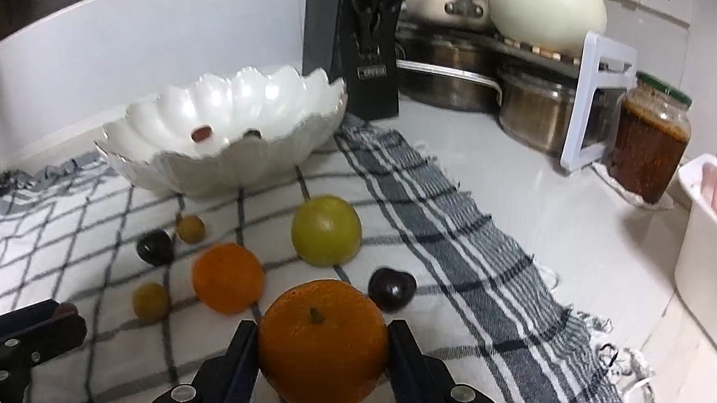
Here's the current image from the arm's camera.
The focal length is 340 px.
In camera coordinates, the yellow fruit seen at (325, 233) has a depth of 21.7 centimeters.
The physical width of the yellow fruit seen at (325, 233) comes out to 4.6 centimeters.
